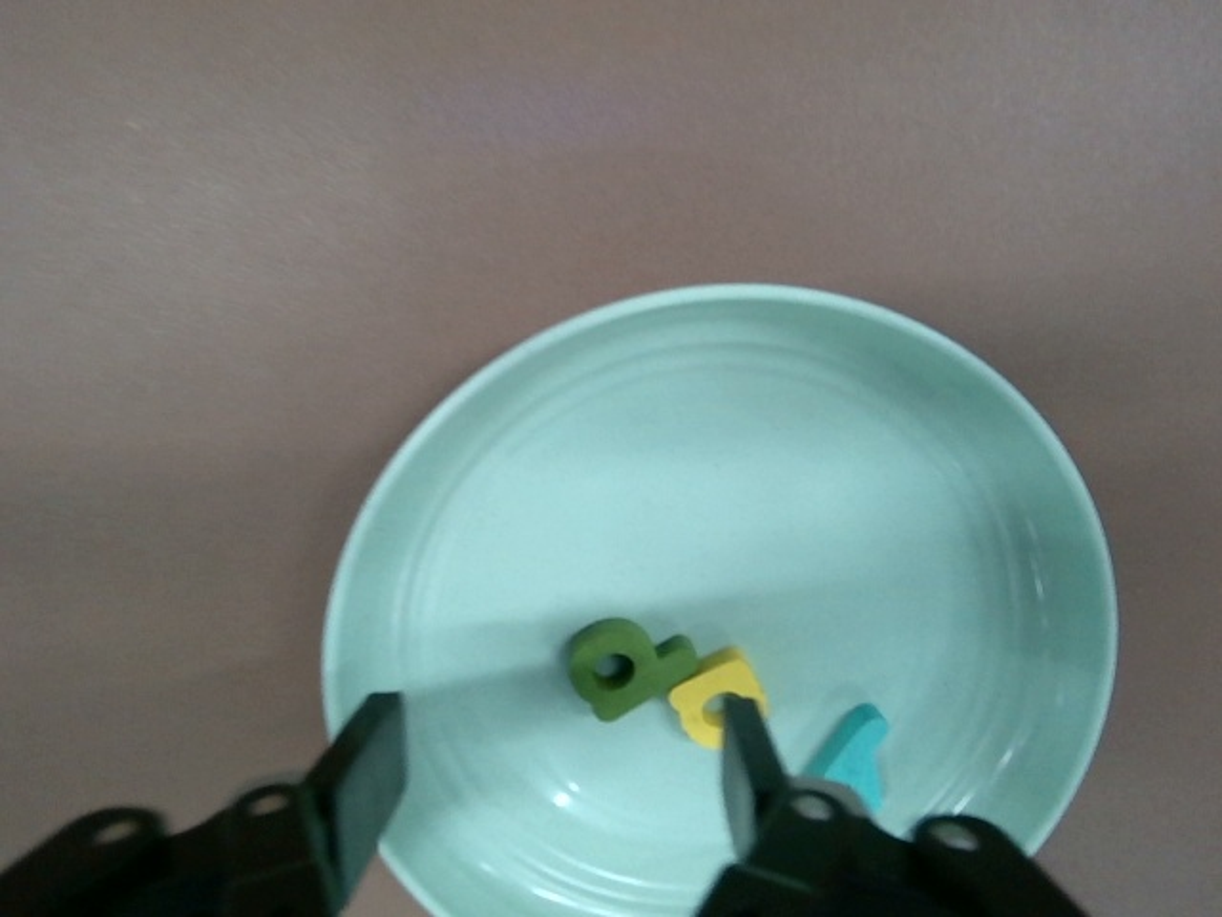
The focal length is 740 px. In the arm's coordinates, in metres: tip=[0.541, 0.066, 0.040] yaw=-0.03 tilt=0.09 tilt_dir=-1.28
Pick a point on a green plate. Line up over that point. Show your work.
Green plate: pixel (764, 459)
Spot straight below the gripper: (570, 660)
Offset right in the picture ≈ 0.051 m
Offset up in the picture ≈ 0.053 m
Picture right, in the arm's axes = (cos(yaw), sin(yaw)) = (cos(-0.03), sin(-0.03)) = (1.000, -0.030)
Picture up, in the arm's axes = (-sin(yaw), cos(yaw)) = (0.030, 1.000)
Move = offset right × picture right + offset up × picture up = 0.051 × (1.000, -0.030) + 0.053 × (0.030, 1.000) = (0.053, 0.051) m
Goal = tip + move = (0.541, 0.066) + (0.053, 0.051) = (0.594, 0.117) m
Length of the move = √(0.053² + 0.051²) = 0.074 m
Lined up to begin with (within 0.02 m)? 0.074 ≥ 0.02, so no
